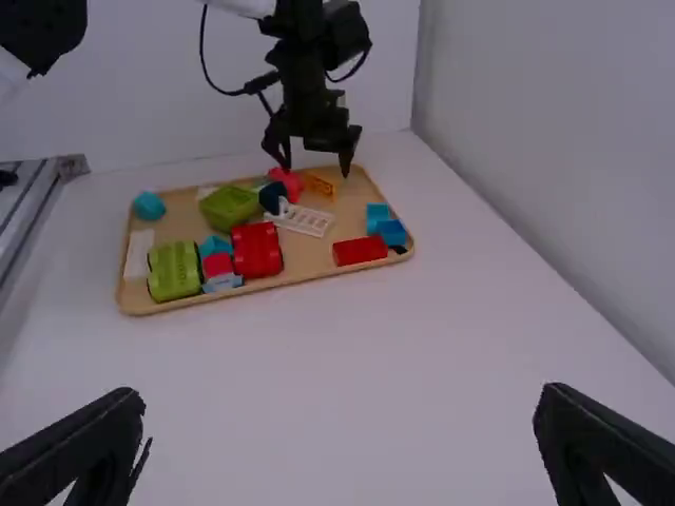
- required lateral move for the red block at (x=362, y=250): right
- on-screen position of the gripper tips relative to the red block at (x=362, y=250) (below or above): below
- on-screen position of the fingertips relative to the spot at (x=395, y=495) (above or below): above
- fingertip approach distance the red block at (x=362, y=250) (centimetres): 40.7
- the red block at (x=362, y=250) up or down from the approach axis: down
